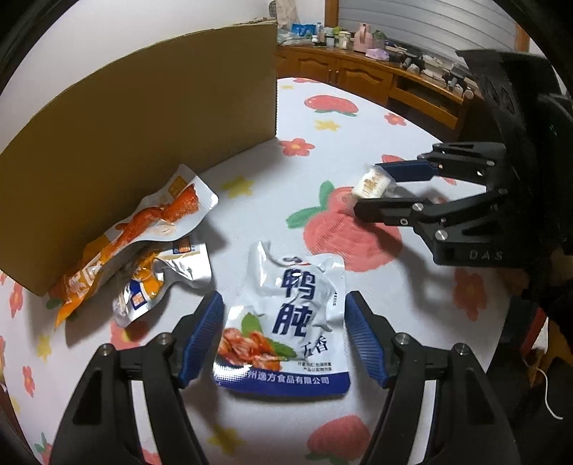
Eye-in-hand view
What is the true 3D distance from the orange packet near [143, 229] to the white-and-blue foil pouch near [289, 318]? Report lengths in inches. ~4 inches
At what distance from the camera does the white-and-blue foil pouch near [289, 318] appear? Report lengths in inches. ~4 inches
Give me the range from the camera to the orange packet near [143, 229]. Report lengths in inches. ~5 inches
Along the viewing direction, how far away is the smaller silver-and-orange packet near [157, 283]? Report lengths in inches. ~4 inches
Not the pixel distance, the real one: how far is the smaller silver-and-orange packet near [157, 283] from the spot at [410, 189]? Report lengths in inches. ~9 inches
